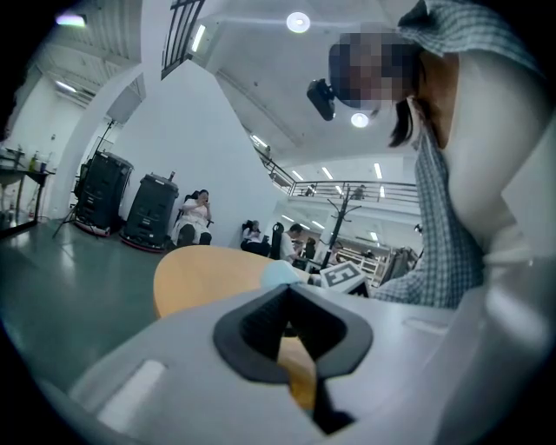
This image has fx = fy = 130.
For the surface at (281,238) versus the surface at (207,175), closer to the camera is the surface at (281,238).
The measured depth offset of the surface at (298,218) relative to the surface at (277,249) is 5.5 metres.
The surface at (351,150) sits 4.2 metres from the camera.
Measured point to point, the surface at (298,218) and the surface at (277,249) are 5.6 metres apart.
